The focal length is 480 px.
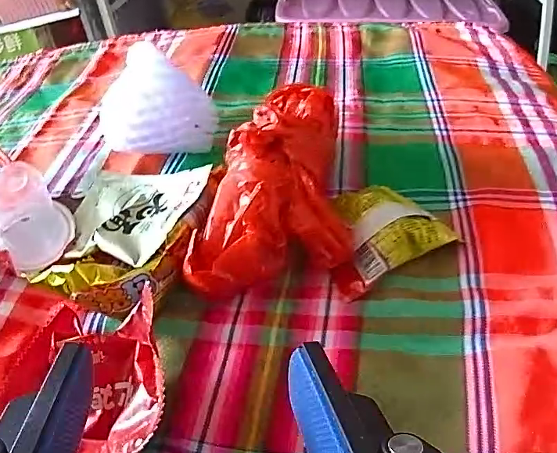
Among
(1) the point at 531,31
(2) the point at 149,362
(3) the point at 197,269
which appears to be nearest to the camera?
(2) the point at 149,362

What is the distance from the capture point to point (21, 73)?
0.428 metres

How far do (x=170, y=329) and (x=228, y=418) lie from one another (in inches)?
1.88

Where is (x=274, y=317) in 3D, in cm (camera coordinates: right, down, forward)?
(-0.1, 3.6, 19.3)

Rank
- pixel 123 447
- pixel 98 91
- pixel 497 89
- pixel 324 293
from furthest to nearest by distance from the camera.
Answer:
pixel 98 91 > pixel 497 89 > pixel 324 293 > pixel 123 447

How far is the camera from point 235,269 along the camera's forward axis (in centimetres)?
18.2

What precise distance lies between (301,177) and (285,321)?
0.193 ft

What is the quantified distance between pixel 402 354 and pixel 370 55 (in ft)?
0.870

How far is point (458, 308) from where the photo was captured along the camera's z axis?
0.611ft

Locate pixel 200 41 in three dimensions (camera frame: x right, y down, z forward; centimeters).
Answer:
(-6.3, -16.1, 39.4)

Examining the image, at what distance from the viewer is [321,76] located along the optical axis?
1.142 feet

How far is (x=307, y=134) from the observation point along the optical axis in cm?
21.6

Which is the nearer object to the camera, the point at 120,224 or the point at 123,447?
the point at 123,447

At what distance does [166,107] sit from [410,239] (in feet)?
0.485

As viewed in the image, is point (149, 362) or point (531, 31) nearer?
point (149, 362)

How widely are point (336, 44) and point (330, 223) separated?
241 millimetres

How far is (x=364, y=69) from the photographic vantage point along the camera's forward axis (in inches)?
13.76

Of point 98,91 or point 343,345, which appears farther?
point 98,91

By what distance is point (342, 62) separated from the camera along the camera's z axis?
361mm

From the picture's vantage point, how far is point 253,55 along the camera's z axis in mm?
376

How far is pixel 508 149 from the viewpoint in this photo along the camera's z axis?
0.259m

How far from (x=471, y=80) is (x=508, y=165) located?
0.102 m

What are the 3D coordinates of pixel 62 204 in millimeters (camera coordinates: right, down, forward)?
(-117, -12, 245)
